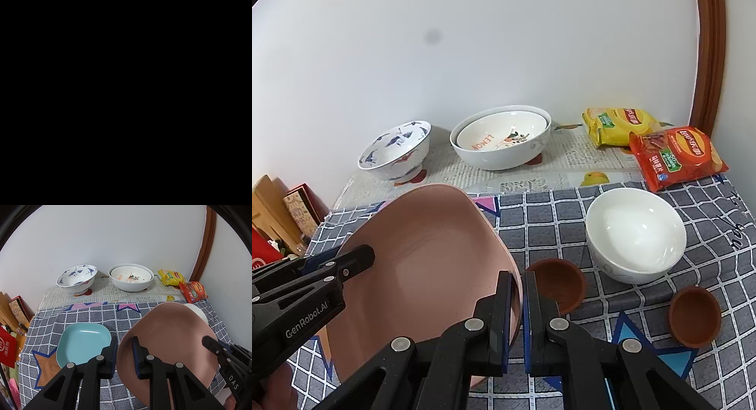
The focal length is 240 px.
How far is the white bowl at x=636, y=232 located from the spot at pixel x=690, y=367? around 183mm
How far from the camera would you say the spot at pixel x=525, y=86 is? around 475mm
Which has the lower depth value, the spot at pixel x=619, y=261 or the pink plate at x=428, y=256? the pink plate at x=428, y=256
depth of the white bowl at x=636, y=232 around 264mm
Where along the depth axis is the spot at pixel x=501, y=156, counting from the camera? around 378mm
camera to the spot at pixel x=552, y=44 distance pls around 407mm
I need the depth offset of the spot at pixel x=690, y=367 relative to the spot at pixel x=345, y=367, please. around 40mm
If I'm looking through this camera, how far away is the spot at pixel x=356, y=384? around 40mm
